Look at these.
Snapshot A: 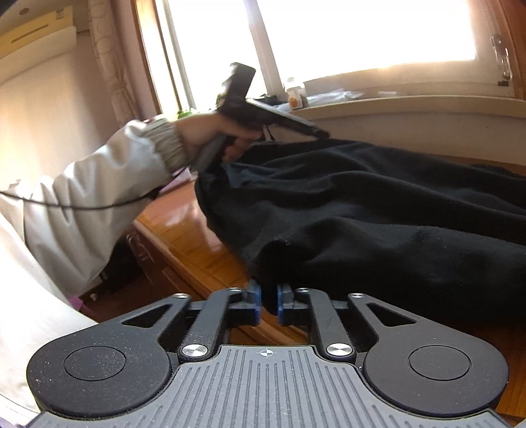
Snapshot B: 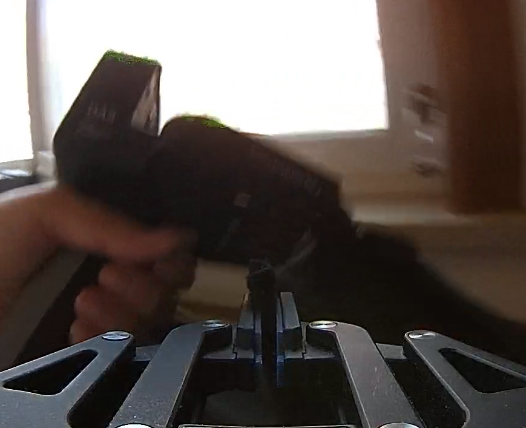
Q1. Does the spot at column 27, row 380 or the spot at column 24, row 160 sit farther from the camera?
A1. The spot at column 24, row 160.

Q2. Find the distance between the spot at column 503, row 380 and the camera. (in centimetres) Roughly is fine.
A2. 7 cm.

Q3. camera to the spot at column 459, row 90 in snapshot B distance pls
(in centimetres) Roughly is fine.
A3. 41 cm.

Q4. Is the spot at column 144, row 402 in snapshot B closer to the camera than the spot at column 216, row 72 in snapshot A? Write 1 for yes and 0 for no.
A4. 1

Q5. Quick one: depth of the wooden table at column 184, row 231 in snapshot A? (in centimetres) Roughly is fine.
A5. 37 cm.

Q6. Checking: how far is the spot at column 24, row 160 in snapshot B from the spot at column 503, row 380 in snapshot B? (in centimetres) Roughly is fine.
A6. 88 cm.

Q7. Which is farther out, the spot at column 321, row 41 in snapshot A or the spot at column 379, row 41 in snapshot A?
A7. The spot at column 321, row 41 in snapshot A.

